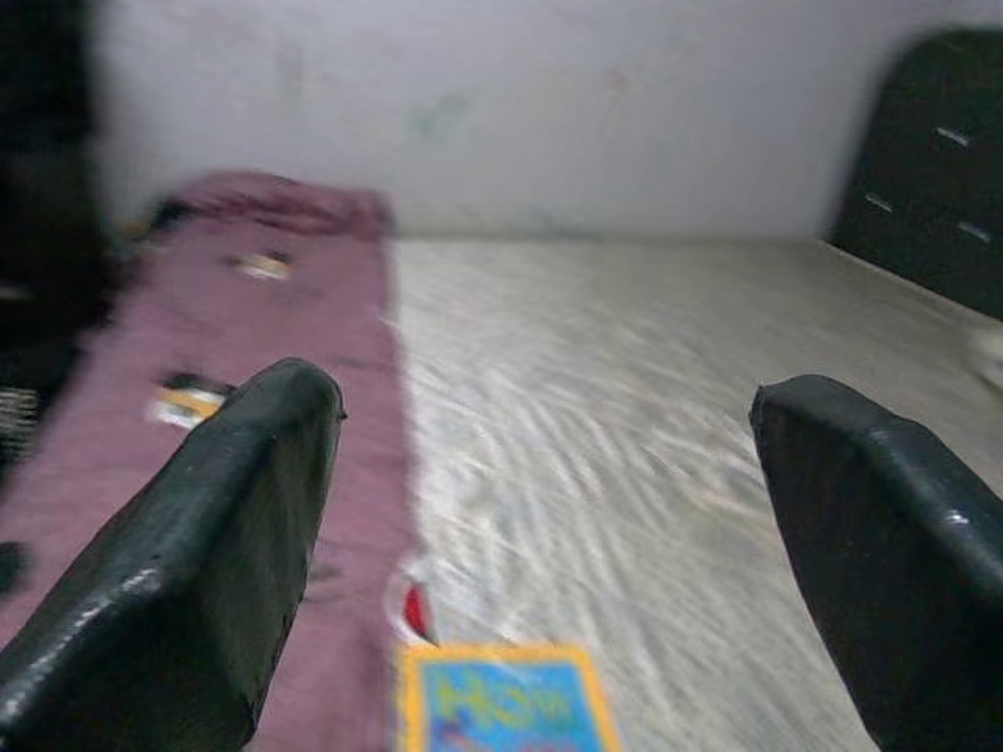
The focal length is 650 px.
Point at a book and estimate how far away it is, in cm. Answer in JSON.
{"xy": [502, 702], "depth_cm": 48.2}
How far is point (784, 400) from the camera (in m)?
0.094
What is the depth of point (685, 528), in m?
0.685
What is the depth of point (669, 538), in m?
0.671
